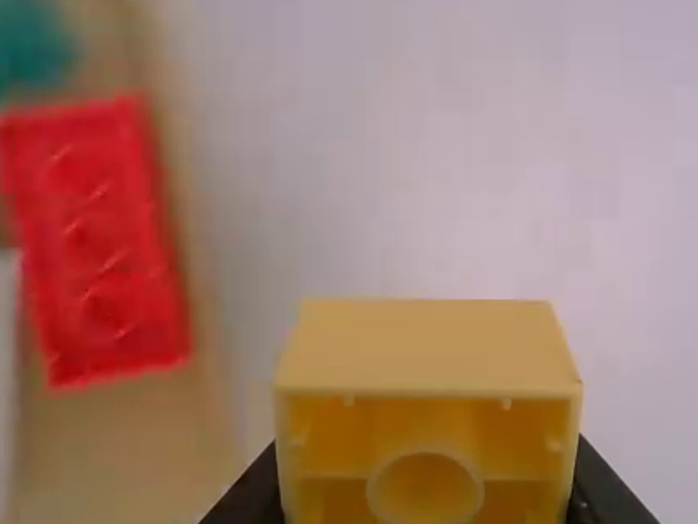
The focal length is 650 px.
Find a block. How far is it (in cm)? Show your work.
Pixel: (427, 415)
Edges: (278, 459), (572, 459)
Size in the image = 572 - 278 = 294 px
Physical size ~ 3.2 cm
Distance = focal length * physical size / size in the image = 650 * 3.2 / 294 = 7.1 cm
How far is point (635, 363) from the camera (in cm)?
18.7
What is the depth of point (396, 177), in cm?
17.2
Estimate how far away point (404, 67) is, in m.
0.169
